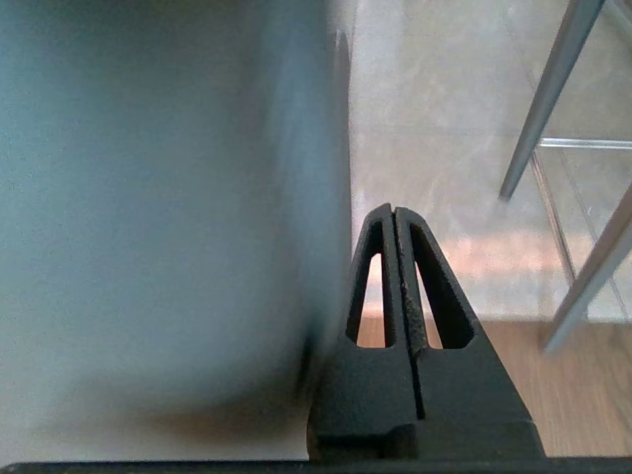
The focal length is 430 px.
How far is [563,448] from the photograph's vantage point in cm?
69.3

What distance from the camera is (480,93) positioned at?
1.33 m

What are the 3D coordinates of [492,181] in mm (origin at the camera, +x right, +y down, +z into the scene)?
(473, -149, 1090)

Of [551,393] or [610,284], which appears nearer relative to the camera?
[551,393]

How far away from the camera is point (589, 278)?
63.6 centimetres

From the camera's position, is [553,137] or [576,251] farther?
[553,137]

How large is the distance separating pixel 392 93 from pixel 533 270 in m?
0.74

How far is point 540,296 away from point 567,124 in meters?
0.66

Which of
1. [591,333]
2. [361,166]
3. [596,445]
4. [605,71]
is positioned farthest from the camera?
[605,71]

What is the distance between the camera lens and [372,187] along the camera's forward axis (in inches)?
43.37

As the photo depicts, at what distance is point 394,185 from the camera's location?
110.4 cm

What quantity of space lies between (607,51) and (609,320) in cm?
117.7

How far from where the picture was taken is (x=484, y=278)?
35.90 inches

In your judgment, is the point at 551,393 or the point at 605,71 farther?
the point at 605,71

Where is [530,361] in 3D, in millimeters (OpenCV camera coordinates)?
(424, 246, 790)

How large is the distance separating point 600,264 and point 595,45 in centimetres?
132.1

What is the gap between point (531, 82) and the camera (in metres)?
1.35

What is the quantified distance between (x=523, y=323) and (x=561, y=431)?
21.2 centimetres

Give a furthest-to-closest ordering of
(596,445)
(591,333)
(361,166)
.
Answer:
(361,166), (591,333), (596,445)

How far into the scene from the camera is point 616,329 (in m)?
0.81

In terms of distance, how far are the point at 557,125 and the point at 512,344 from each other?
76.9cm

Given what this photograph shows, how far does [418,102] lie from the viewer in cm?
131.8

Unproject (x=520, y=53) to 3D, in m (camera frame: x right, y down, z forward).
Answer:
(0.745, -0.668, 1.467)
